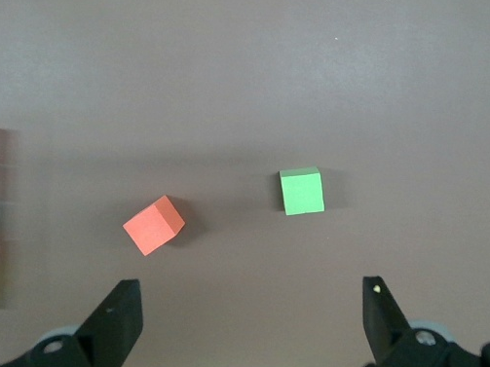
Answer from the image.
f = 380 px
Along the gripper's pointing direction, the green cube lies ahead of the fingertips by 39.5 cm.
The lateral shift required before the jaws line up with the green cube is 5.1 cm to the right.
